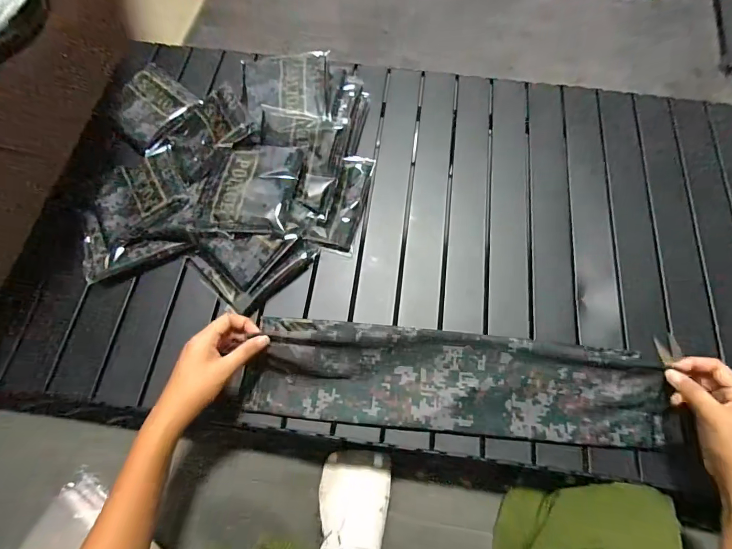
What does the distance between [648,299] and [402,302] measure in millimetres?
332

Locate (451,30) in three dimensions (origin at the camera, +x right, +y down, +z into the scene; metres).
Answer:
(0.270, -0.774, 1.210)

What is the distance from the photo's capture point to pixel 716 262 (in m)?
0.524

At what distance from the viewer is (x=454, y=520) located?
47.3cm

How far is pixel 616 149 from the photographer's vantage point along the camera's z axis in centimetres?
59.8

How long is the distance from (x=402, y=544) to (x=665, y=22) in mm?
1821

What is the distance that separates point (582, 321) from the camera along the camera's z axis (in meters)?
0.499

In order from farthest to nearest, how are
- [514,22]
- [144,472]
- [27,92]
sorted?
1. [514,22]
2. [27,92]
3. [144,472]

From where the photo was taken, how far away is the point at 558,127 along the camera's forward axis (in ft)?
2.000

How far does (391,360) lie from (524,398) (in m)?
0.162

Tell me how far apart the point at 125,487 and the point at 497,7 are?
5.132ft

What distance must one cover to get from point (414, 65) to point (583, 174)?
785 mm

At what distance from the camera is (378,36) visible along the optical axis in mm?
1202

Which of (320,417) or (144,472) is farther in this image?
(320,417)

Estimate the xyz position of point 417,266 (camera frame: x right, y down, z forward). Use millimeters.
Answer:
(71, -11, 527)

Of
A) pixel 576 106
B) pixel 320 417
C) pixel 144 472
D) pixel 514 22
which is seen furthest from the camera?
pixel 514 22

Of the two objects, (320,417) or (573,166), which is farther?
(573,166)

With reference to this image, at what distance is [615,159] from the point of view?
590 mm

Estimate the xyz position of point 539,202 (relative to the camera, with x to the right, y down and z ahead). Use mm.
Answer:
(256, -105, 562)

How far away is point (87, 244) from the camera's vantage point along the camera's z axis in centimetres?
50.8

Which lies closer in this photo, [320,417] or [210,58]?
[320,417]

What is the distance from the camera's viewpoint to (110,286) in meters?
0.506

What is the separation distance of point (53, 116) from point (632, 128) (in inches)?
34.51
